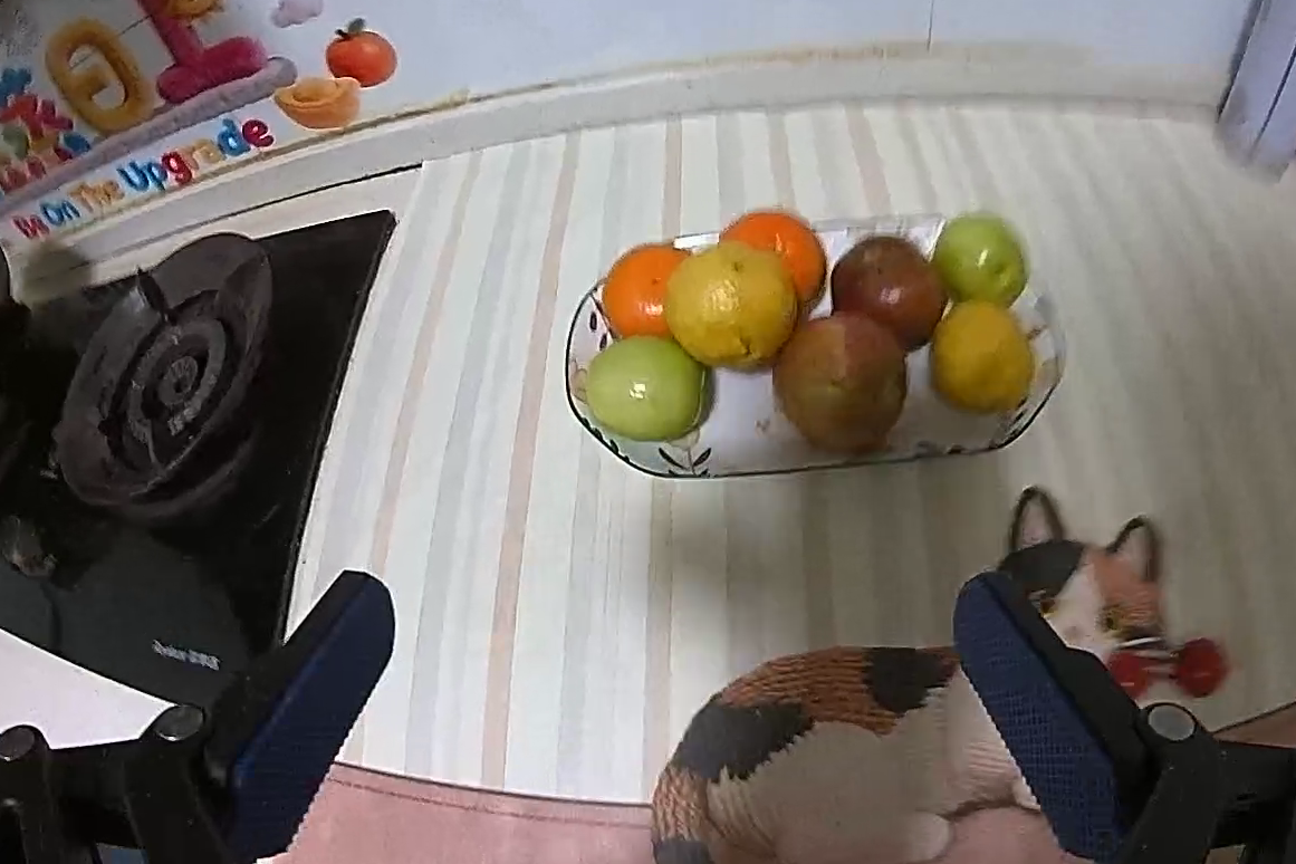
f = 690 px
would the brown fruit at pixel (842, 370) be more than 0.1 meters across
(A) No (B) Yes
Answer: A
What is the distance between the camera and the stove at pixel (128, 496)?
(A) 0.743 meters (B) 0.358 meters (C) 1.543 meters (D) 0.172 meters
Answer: B
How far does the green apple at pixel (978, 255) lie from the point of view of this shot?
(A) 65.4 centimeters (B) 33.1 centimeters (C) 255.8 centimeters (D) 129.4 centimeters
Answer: B
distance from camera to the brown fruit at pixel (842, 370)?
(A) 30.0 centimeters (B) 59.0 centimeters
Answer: A
